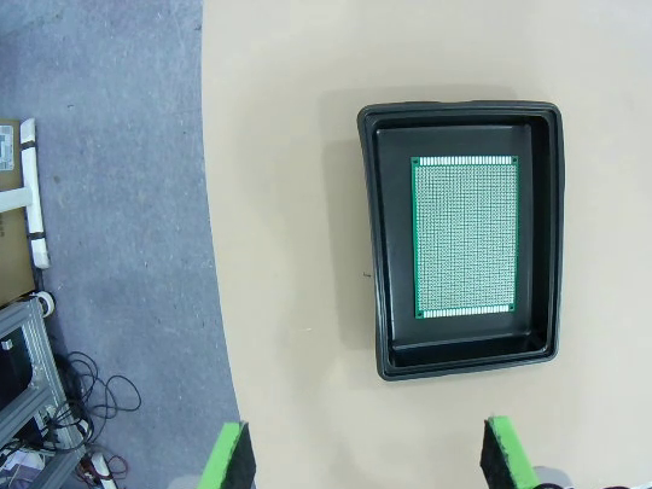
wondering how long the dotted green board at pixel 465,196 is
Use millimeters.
roughly 119 mm

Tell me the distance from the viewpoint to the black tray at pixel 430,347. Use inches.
roughly 13.1 in

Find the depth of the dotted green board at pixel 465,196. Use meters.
roughly 0.303 m

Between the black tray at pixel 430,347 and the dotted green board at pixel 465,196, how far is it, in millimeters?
roughly 117 mm

